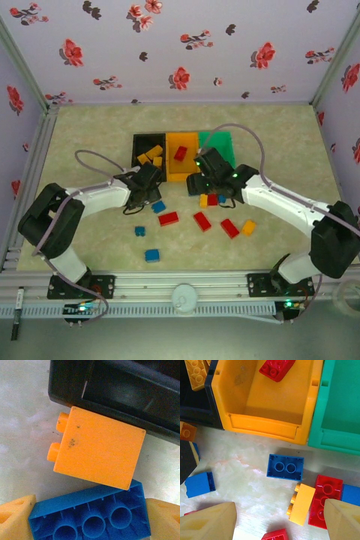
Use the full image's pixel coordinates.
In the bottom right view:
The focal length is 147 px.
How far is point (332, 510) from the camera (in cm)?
8.0
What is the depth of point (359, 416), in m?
0.211
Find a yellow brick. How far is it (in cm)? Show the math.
Pixel: (301, 504)
Edge pixels: (293, 522), (306, 485)
Size in pixels = √((306 - 293)² + (522 - 485)²) = 39 px
Real size ≈ 4.7 cm
Distance = focal length · real size / size in pixels = 147 · 4.7 / 39 = 17.7 cm
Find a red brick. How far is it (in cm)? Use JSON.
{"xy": [327, 489], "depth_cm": 18.8}
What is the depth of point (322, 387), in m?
0.146
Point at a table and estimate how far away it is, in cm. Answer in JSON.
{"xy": [250, 483], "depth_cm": 22.6}
